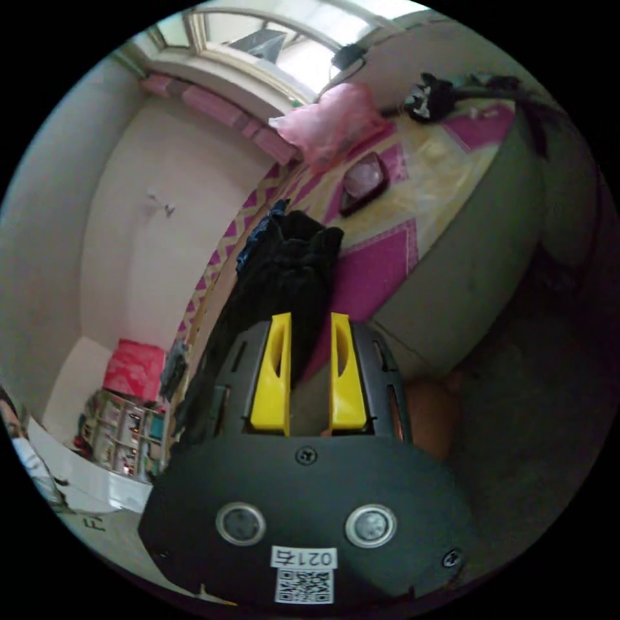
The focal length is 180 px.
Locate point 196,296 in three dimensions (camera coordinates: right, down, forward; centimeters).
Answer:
(-174.6, -29.0, 246.5)

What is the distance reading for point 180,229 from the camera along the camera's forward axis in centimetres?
186.7

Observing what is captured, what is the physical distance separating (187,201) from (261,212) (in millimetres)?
1018

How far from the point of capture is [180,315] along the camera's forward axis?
8.374ft

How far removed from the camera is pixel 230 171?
1.654m

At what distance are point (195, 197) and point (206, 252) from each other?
0.752 m

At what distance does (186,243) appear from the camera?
6.558ft

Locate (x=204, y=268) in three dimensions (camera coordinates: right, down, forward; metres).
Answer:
(-1.501, -0.668, 2.270)

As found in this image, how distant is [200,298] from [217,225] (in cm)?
113.3

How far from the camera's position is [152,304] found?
7.503 ft

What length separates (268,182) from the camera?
1861 mm

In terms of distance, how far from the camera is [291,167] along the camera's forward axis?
180.8cm

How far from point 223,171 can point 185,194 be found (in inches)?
21.84

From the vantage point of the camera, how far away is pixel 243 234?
206.6cm

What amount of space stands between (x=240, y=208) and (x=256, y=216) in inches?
10.18

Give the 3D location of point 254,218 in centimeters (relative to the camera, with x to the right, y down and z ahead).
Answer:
(-70.4, -120.5, 201.9)

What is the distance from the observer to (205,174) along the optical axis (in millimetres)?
1574

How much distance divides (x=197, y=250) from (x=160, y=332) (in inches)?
67.72
